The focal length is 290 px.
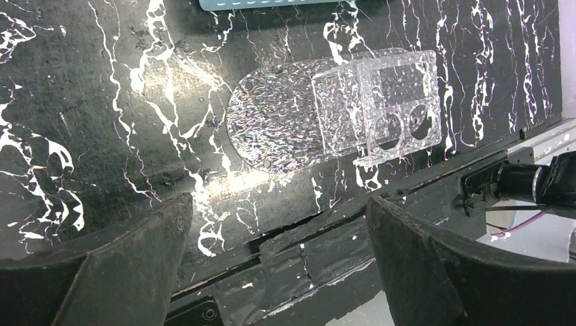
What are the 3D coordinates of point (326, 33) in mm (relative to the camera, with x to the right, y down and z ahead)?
(51, -154, 340)

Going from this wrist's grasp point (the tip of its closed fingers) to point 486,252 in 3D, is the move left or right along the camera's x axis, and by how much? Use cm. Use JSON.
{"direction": "right", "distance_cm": 5.5}

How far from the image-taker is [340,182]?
1.200 ft

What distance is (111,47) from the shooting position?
251mm

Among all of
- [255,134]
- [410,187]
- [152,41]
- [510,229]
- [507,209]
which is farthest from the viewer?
[510,229]

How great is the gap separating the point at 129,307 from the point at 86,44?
242 mm

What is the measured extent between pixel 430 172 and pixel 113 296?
0.450m

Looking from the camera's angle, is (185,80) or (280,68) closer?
(185,80)

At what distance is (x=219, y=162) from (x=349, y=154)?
0.164 meters

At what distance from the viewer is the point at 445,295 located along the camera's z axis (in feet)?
0.255

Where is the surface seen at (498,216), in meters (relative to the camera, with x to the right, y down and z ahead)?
(0.380, 0.090, 0.512)

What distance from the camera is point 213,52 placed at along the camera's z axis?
0.288 metres

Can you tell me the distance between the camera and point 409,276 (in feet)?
0.326

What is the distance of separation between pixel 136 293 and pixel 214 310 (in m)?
0.245

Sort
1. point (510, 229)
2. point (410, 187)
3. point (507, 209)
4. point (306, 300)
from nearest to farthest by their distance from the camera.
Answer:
point (306, 300), point (410, 187), point (507, 209), point (510, 229)

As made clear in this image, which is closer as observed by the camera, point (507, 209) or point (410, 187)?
point (410, 187)

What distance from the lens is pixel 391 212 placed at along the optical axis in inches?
4.60

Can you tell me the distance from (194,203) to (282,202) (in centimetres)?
9.6

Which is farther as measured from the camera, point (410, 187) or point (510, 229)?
point (510, 229)

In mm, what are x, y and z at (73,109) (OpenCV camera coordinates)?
(-175, -48, 243)

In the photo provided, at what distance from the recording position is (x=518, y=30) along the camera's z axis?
19.76 inches

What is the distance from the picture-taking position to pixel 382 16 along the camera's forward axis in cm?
37.3

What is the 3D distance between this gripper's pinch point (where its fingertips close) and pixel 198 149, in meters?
0.165

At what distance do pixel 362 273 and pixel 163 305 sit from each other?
329mm

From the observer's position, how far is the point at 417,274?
3.68 inches

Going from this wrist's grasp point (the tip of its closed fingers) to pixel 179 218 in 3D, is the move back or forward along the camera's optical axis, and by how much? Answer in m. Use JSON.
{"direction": "back", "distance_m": 0.018}

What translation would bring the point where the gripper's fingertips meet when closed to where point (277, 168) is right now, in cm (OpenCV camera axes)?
(-0.3, -1.5, 17.8)
